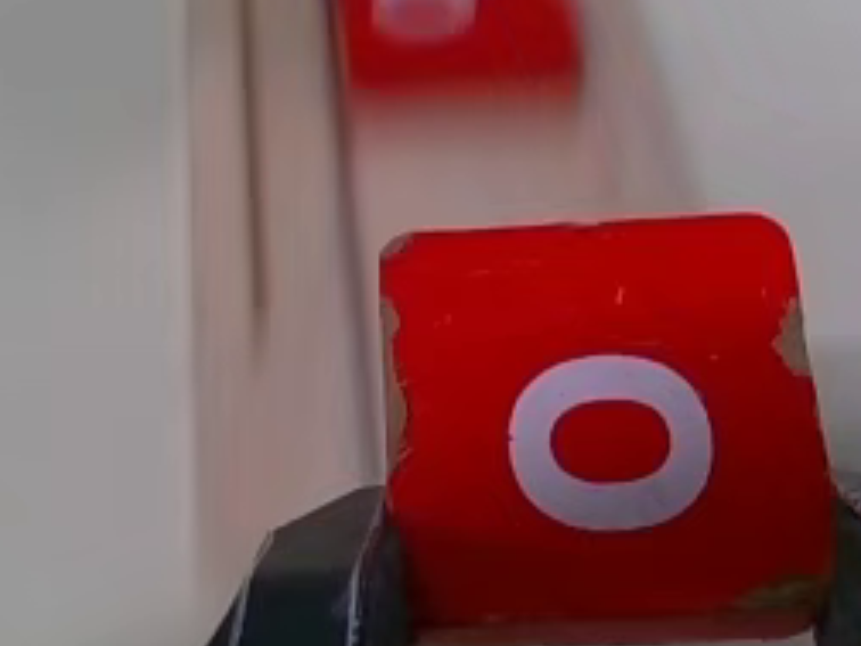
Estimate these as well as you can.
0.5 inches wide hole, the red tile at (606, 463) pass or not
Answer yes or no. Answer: No.
